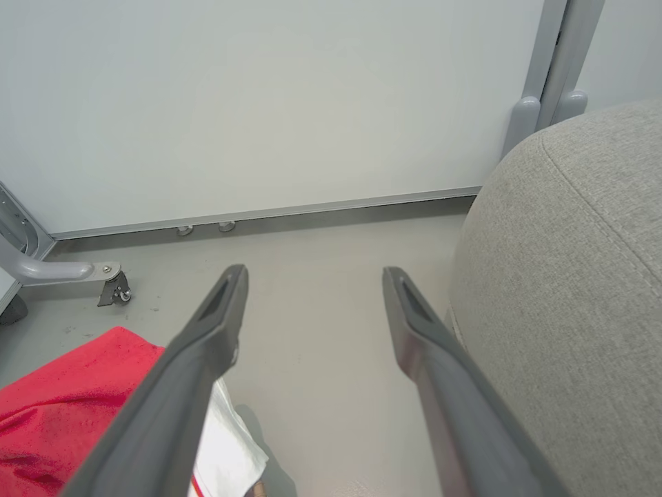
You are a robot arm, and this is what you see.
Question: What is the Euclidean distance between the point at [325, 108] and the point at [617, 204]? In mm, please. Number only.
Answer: 408

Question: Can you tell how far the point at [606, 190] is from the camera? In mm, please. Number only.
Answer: 226

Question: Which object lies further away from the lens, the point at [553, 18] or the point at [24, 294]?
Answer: point at [24, 294]

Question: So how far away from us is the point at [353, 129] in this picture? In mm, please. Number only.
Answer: 554

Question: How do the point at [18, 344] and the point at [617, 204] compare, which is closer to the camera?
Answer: point at [617, 204]

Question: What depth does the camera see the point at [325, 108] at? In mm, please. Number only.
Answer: 527

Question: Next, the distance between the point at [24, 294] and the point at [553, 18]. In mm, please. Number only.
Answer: 1084

